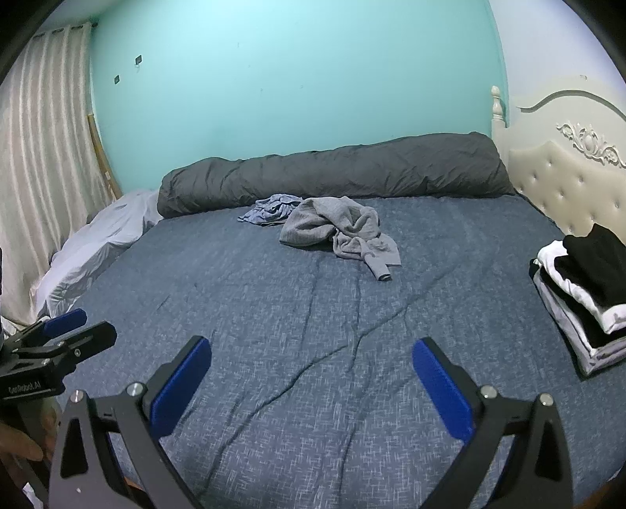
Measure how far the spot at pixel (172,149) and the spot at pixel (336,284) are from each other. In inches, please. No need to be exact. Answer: ~58in
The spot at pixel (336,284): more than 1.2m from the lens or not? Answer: nope
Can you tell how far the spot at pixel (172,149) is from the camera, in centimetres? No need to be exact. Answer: ~132cm
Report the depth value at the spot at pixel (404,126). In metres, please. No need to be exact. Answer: ~1.08m
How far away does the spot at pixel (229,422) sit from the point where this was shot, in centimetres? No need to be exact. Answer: ~32cm
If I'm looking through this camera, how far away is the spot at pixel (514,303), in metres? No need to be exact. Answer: ~0.43m
